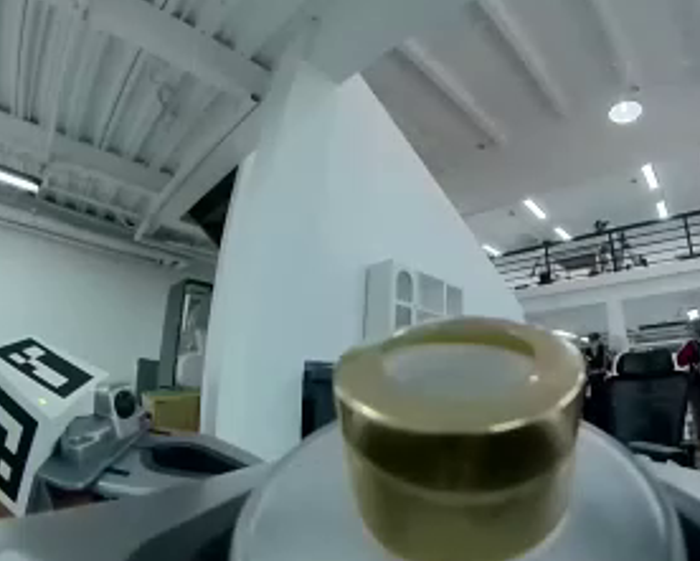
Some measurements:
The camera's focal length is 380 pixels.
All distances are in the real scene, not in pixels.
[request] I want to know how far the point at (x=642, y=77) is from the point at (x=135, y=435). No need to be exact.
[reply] 23 feet.
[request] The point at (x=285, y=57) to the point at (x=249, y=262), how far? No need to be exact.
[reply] 3 feet.
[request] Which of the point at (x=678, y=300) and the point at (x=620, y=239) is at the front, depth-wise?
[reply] The point at (x=678, y=300).
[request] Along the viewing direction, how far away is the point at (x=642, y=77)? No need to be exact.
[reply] 14 feet.
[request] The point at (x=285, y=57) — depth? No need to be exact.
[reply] 6 feet.
